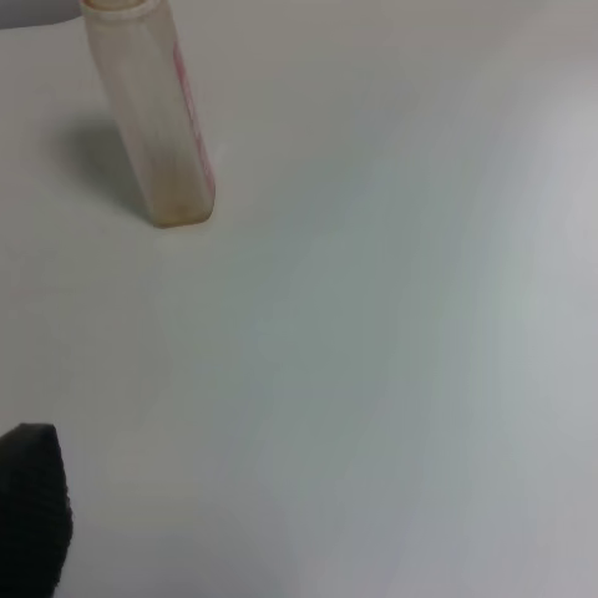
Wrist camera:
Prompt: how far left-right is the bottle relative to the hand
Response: Left: 10.5 centimeters.

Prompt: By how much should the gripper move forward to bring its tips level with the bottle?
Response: Roughly 30.2 centimeters.

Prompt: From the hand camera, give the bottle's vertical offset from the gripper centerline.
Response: Up: 1.6 centimeters.

